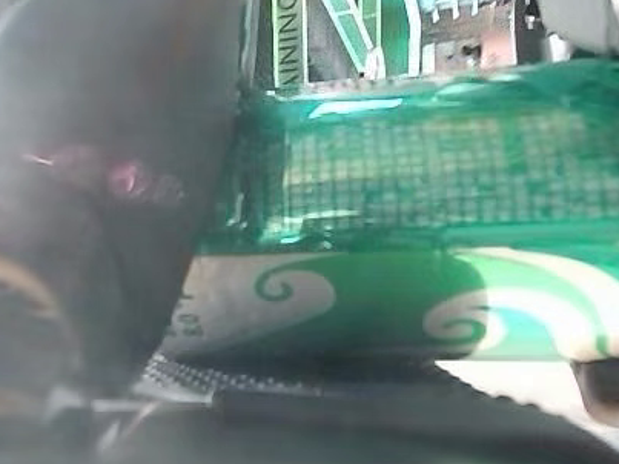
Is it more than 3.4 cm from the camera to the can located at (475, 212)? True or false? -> True
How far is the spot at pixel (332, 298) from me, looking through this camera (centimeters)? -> Maybe 7.9 cm.
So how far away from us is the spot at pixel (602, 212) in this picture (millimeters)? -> The spot at pixel (602, 212) sits about 83 mm away.
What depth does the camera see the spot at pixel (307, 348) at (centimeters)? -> 8.2 cm, roughly.
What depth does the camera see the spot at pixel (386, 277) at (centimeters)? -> I'd say 7.9 cm.
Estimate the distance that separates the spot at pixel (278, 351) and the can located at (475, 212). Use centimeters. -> roughly 4.0 cm
